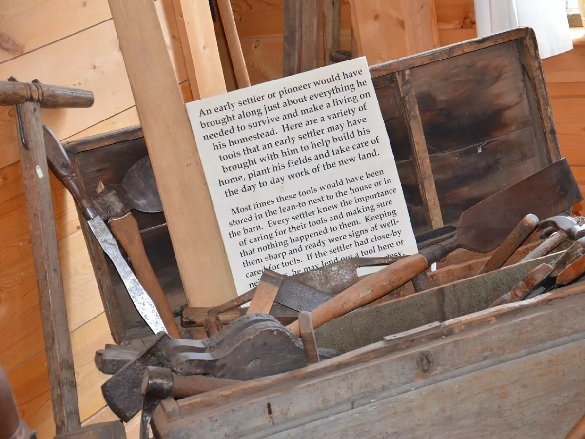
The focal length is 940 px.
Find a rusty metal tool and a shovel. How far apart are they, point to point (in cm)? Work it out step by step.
Rusty metal tool: pixel (100, 229), depth ≈ 141.1 cm
Shovel: pixel (467, 235), depth ≈ 143.4 cm
Offset in the image plane ≈ 55.4 cm
Depth offset = 143.4 - 141.1 = 2.3 cm
Straight-line distance = sqrt(offset in the image plane^2 + depth offset^2) = sqrt(55.4^2 + 2.3^2) = 55.4 cm
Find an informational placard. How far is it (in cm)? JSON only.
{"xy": [302, 173], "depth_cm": 143.5}
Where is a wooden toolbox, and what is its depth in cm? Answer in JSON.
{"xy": [419, 116], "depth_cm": 149.9}
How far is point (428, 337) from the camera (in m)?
1.114
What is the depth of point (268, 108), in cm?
143.2
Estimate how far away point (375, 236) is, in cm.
145.0
